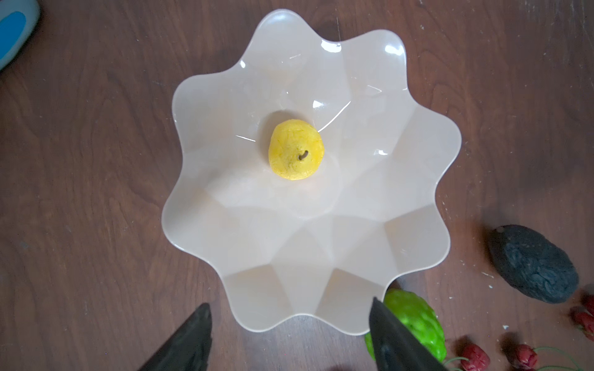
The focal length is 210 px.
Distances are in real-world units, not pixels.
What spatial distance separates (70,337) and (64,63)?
0.259 metres

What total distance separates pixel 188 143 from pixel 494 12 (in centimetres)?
38.2

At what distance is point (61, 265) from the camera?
0.692ft

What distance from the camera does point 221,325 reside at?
9.08 inches

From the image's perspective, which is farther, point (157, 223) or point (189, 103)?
point (157, 223)

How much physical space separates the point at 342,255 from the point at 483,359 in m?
0.223

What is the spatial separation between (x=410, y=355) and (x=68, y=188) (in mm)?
304

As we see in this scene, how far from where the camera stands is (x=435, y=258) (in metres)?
0.184

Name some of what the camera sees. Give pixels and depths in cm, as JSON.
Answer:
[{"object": "fruit bowl", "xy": [370, 80], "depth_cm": 20.9}]

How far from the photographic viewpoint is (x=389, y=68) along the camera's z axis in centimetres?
19.6

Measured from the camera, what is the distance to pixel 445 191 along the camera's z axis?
255 mm

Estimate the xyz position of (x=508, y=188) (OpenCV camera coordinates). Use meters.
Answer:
(0.276, -0.003, 0.266)

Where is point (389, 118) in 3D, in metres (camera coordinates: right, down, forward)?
(0.105, -0.074, 0.227)

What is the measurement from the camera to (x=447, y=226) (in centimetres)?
25.8

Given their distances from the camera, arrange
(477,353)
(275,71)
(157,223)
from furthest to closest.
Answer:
(477,353)
(157,223)
(275,71)

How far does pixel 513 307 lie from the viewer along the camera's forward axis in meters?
0.272

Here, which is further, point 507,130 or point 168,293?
point 507,130

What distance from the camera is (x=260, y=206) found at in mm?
223
